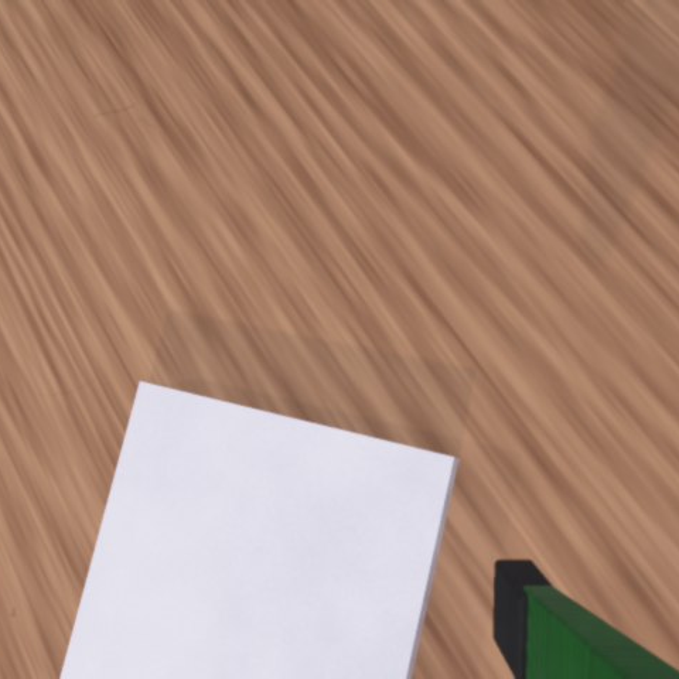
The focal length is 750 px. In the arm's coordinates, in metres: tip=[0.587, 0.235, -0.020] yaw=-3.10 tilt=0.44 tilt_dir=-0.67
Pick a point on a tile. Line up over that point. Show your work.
Tile: pixel (259, 549)
Spot straight below the gripper: (312, 575)
Gap right in the picture ≈ -0.013 m
Gap up in the picture ≈ 0.006 m
Picture right, in the arm's axes = (cos(yaw), sin(yaw)) = (cos(-3.10), sin(-3.10)) = (-0.999, -0.042)
Picture up, in the arm's axes = (-sin(yaw), cos(yaw)) = (0.042, -0.999)
Move = gap right · picture right + gap up · picture up = -0.013 · (-0.999, -0.042) + 0.006 · (0.042, -0.999) = (0.013, -0.005) m
New position = tip + move = (0.587, 0.235) + (0.013, -0.005) = (0.600, 0.230) m
Distance to move = √(0.013² + (-0.005)²) = 0.014 m
Lined up before moving (within 0.02 m)? 0.014 < 0.02, so yes
